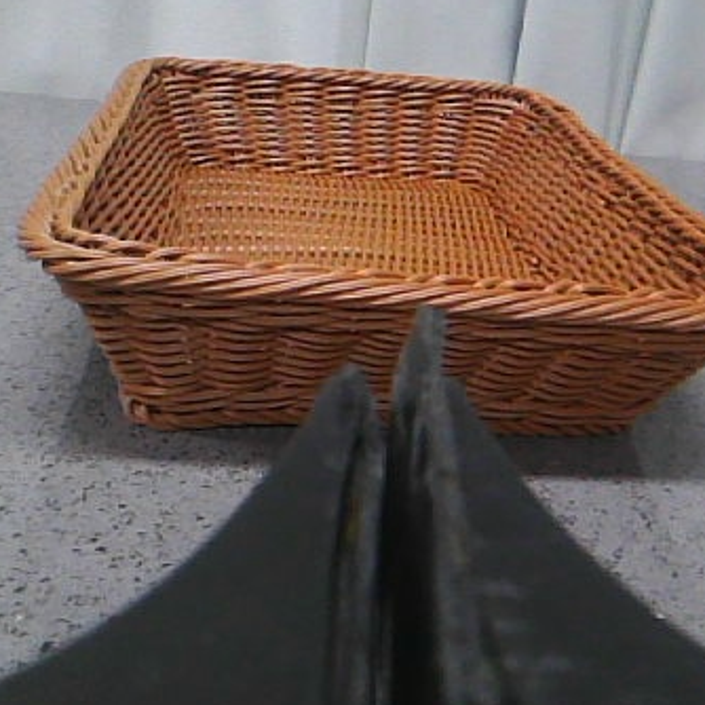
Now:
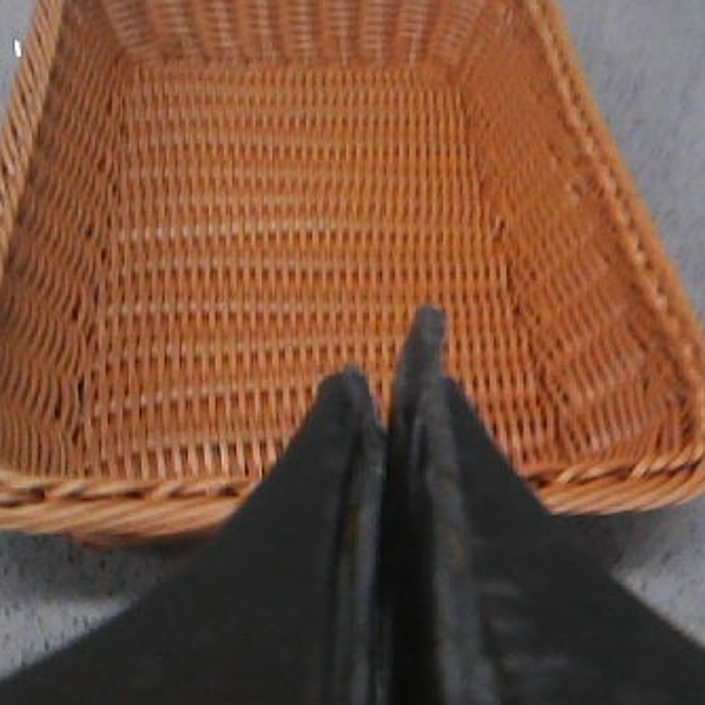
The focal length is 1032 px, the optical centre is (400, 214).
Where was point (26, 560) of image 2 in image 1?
[85, 432]
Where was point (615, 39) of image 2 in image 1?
hidden
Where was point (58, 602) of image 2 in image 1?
[117, 460]
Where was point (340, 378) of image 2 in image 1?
on the gripper
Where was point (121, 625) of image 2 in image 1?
on the gripper
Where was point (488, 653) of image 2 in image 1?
on the gripper
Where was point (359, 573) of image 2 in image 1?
on the gripper
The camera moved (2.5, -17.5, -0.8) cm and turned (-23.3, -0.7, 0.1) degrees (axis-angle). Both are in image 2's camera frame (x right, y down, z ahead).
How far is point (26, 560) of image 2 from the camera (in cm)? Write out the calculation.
Match in image 1: (85, 432)
Lens distortion: small
Without the rotation = (85, 432) rotated by (23.3, 0.7, -0.1) degrees = (100, 7)
Disparity in y = 7 - 560 = -553 px
Pixels from centre = 7 - 214 = -207 px
Depth = (focal length · move down - pixels from centre · move ahead) / disparity = (1032 · (-17.5) - (-207) · (-0.8)) / (-553) = (-18060 - 165.6) / (-553) = -18225.6 / (-553) = 33.0 cm
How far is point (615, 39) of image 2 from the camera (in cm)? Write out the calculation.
Match in image 1: hidden, so can't triangulate
Depth ≈ 63.1 cm
